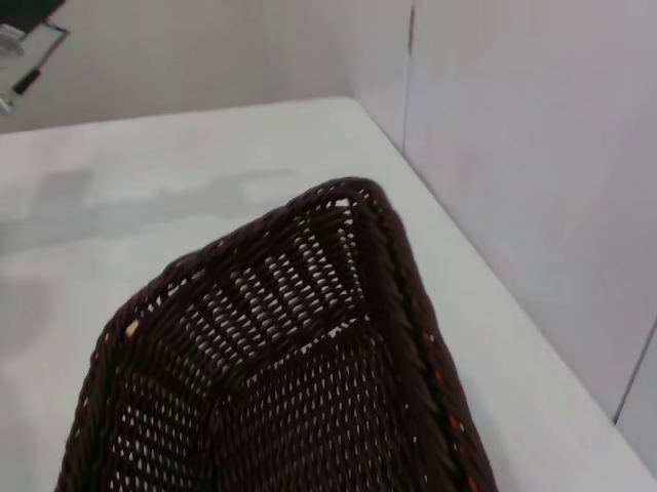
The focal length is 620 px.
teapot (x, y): No teapot in view
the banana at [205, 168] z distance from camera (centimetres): Banana not visible
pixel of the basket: [308, 360]
